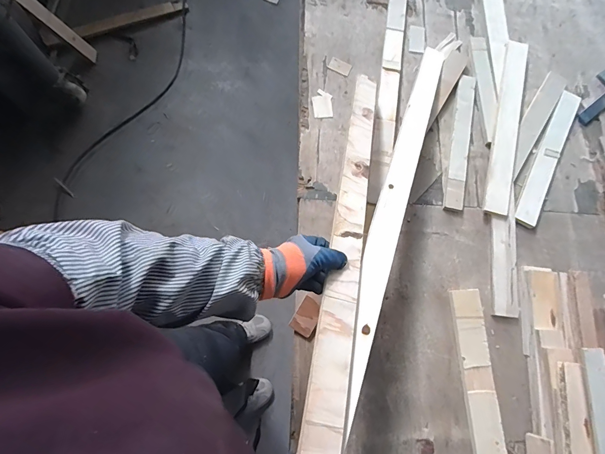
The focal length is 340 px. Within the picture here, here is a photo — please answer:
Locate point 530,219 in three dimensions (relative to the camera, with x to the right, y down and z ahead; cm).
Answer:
(50.2, -1.5, 75.8)

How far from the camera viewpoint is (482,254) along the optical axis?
0.75 meters

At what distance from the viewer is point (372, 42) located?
2.761 feet

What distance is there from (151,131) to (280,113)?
1.785 ft

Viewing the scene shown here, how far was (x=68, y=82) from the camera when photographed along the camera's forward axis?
51.88 inches

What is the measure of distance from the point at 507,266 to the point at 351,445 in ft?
1.57

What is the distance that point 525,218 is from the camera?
2.490 feet

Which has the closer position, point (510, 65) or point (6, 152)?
point (510, 65)

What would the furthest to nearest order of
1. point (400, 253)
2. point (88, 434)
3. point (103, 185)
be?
point (103, 185), point (400, 253), point (88, 434)

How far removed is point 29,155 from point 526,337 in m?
1.91

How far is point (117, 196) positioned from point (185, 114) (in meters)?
0.44

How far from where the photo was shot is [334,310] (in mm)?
475

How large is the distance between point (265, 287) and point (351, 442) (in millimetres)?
412

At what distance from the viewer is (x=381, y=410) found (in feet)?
2.16

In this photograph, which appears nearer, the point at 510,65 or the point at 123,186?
the point at 510,65

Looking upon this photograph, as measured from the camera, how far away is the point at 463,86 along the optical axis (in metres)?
0.83

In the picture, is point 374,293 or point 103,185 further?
point 103,185

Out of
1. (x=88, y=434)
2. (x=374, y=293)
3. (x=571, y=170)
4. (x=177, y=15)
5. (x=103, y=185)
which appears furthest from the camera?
(x=177, y=15)

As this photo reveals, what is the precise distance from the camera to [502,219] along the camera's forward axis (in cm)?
75.1

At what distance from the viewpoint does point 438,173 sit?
787mm

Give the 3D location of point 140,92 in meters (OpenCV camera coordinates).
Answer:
(-0.699, -0.580, 1.483)

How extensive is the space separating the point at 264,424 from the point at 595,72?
4.708 ft

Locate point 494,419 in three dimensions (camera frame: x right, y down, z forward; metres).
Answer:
(0.366, 0.367, 0.655)
